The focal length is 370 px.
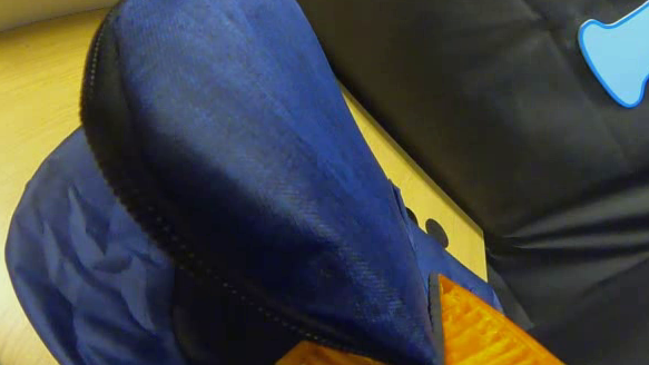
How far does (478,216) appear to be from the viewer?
1.949ft

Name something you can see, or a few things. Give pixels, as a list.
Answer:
- schoolbag (235,163)

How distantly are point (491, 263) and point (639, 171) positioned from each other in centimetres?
35.5

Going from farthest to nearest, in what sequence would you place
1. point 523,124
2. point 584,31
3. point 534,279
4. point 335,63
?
point 534,279 > point 335,63 > point 523,124 > point 584,31

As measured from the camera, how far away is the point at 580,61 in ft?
1.209

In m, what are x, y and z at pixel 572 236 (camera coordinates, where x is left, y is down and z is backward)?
(-0.449, 0.136, -0.544)

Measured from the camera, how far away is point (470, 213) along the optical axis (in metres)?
0.598

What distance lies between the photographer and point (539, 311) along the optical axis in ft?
2.193

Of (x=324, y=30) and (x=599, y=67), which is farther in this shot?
(x=324, y=30)

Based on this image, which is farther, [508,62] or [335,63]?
[335,63]

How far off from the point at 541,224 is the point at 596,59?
0.346 meters

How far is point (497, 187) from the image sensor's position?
542 mm

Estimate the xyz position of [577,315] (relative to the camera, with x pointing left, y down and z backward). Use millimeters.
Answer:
(-522, 373, -601)

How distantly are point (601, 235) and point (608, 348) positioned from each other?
0.968 feet

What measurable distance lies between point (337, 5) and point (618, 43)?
0.418 m

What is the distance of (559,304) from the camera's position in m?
0.638

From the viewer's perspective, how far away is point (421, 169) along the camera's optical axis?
58.9cm

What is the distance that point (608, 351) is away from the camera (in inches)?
18.87
